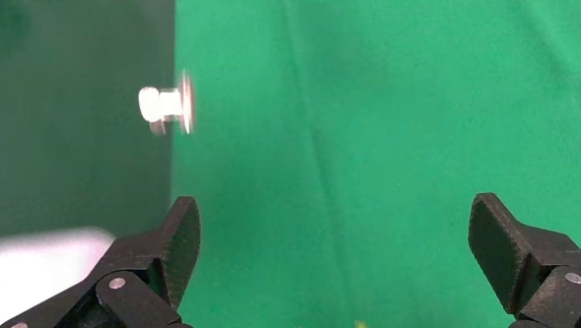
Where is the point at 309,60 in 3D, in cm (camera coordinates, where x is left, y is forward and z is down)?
(-2.4, 53.6, -12.7)

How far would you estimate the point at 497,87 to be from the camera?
1.608ft

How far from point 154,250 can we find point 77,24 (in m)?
0.625

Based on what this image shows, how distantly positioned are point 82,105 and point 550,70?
57.5 cm

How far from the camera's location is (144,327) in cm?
8.7

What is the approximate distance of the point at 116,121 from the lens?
1.769ft

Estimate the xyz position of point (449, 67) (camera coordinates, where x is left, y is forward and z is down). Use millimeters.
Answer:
(-190, 510, -115)

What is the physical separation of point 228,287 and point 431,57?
35.5 centimetres

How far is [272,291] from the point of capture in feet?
1.342

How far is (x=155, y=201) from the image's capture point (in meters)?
0.479

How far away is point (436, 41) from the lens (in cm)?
53.0

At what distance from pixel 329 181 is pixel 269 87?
5.75 inches

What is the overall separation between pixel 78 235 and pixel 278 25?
0.351 m

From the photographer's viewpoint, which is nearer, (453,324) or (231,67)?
(453,324)

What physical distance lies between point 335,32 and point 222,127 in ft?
0.625

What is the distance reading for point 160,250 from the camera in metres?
0.115

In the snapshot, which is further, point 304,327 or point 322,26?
point 322,26

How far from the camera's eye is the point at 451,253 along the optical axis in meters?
0.406

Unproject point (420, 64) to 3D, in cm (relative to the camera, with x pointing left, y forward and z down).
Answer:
(-15.7, 51.6, -12.0)

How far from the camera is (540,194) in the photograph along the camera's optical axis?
425mm
